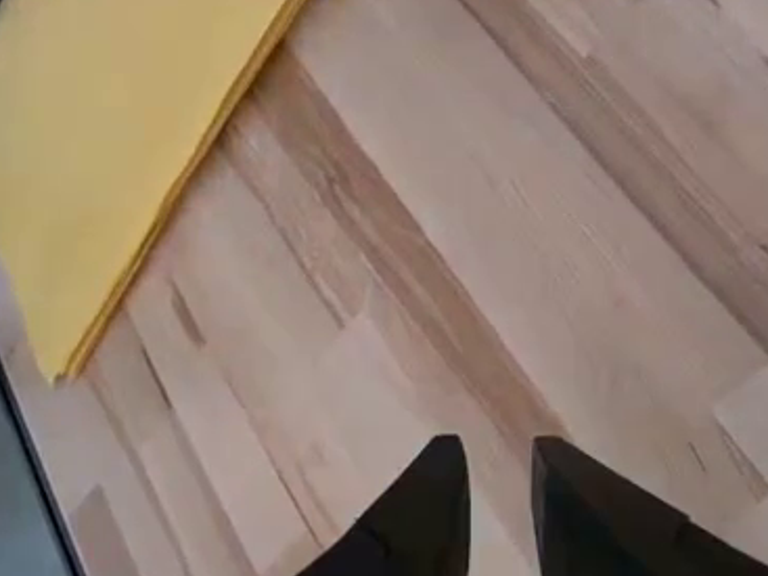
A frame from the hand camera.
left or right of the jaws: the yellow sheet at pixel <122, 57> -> left
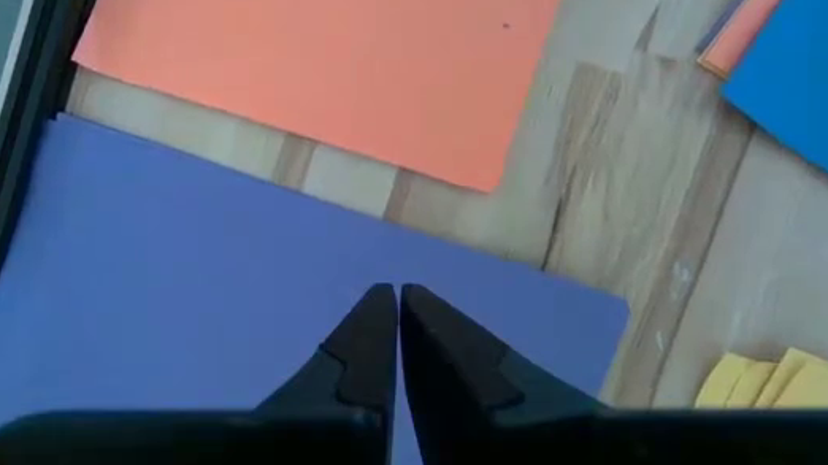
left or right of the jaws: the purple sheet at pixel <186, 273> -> left
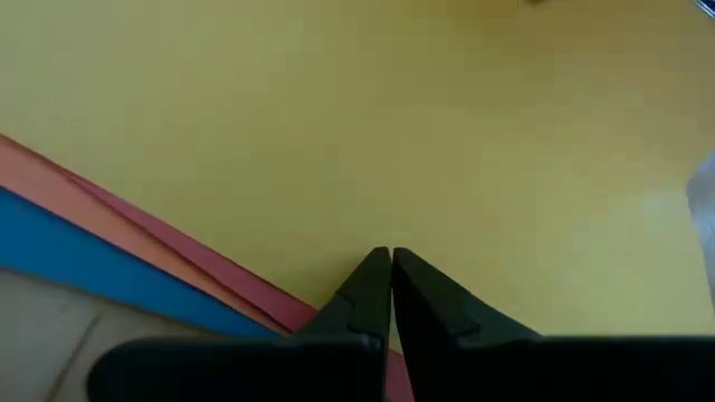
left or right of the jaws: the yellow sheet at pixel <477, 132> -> right
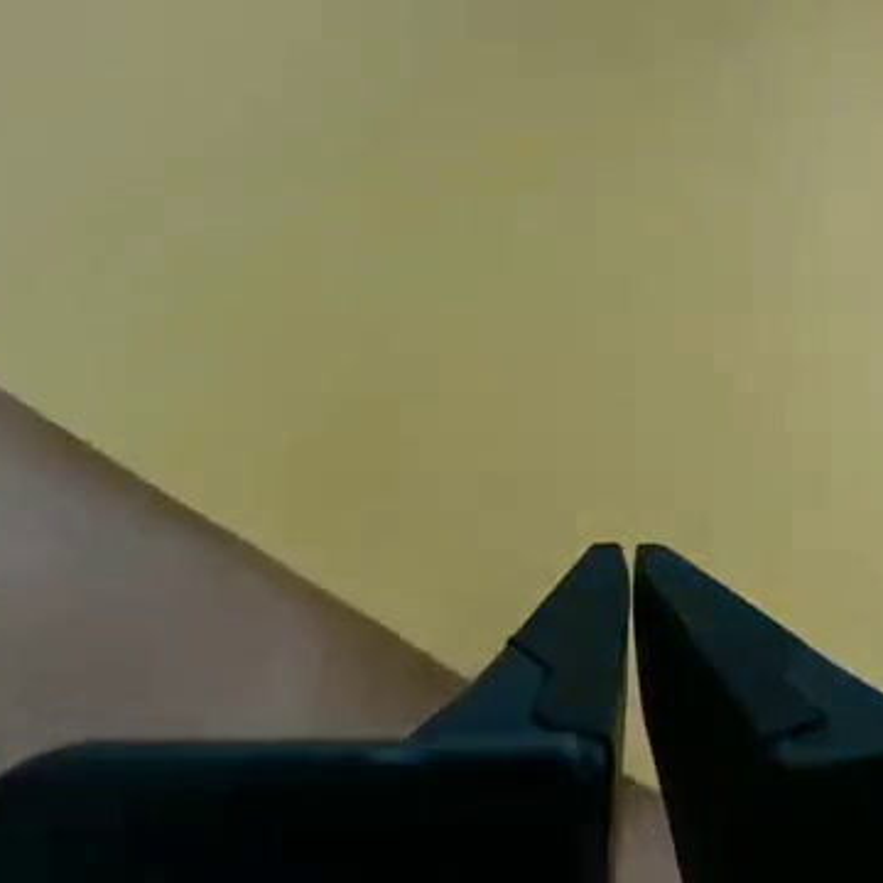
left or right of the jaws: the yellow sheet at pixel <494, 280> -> left
